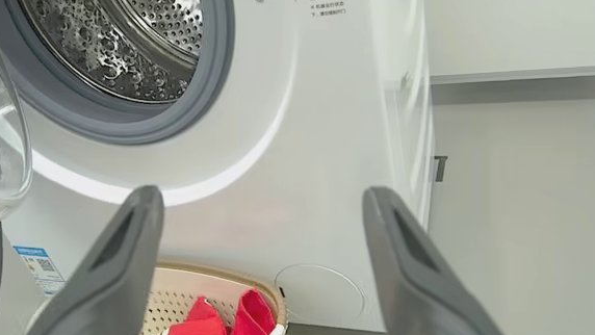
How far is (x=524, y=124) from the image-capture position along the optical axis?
1.02 meters

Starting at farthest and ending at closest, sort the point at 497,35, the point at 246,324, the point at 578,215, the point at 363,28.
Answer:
the point at 497,35 → the point at 578,215 → the point at 246,324 → the point at 363,28

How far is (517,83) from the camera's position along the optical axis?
3.804 ft

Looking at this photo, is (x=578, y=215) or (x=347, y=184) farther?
(x=578, y=215)

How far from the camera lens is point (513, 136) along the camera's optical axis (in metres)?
0.99

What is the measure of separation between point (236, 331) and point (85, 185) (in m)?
0.26

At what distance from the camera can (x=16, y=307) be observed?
833 millimetres

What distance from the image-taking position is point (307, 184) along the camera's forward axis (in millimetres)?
525

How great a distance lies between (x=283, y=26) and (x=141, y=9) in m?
0.22

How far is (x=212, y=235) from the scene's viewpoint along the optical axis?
602mm

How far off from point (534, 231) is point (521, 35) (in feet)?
1.29

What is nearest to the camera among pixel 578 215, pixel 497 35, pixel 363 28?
pixel 363 28

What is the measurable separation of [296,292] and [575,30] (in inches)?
27.33

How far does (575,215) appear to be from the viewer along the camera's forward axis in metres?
0.78

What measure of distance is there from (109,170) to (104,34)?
158 millimetres

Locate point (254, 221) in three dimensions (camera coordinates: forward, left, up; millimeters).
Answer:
(572, 51, -60)

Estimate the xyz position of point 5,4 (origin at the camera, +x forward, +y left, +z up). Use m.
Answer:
(0.544, 0.324, 0.182)

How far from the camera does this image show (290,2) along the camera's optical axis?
440 millimetres

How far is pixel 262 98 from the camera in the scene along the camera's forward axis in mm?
504

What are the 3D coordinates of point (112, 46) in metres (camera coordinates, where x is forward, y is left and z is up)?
(0.574, 0.213, 0.139)

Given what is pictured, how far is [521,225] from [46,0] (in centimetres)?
70.4

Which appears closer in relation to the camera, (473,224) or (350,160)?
(350,160)

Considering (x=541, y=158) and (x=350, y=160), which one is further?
(x=541, y=158)
